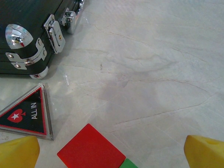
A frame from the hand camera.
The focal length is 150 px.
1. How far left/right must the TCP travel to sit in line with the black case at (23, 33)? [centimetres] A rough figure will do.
That's 8 cm to the left.
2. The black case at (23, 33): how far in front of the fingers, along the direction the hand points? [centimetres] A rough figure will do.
The black case at (23, 33): 7 cm.
